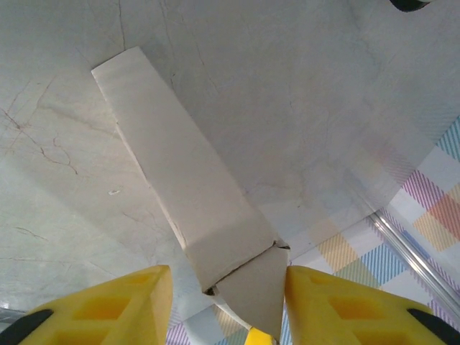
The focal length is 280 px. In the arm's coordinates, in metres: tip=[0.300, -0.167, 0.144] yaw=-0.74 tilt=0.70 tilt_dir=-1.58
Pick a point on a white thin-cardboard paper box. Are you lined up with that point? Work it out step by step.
White thin-cardboard paper box: pixel (235, 251)
Spot straight below the gripper: (115, 76)
Error right in the image: about 0.004 m
Error up in the image: about 0.013 m, ignoring height (the point only appears below the landing spot because of the viewpoint)
Image right, in the arm's axes = (cos(yaw), sin(yaw)) = (cos(-0.74), sin(-0.74)) = (0.738, -0.674)
Image up, in the arm's axes = (-sin(yaw), cos(yaw)) = (0.674, 0.738)
Move = error right * image right + error up * image up = 0.004 * (0.738, -0.674) + 0.013 * (0.674, 0.738) = (0.012, 0.007) m
Target = tip + move = (0.300, -0.167) + (0.012, 0.007) = (0.312, -0.160) m
Length of the move = sqrt(0.012^2 + 0.007^2) = 0.014 m
Lined up (within 0.02 m)? 0.014 < 0.02, so yes
